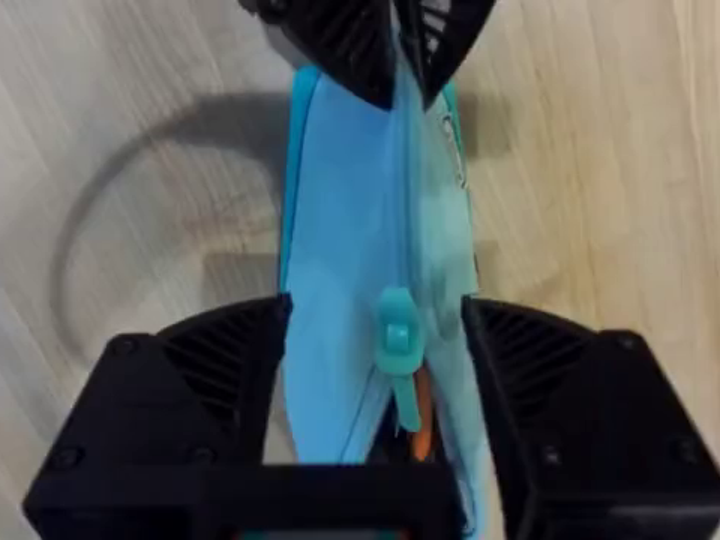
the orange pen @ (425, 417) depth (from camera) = 23 centimetres
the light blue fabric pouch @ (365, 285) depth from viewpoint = 22 centimetres
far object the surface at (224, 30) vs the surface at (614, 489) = the surface at (224, 30)
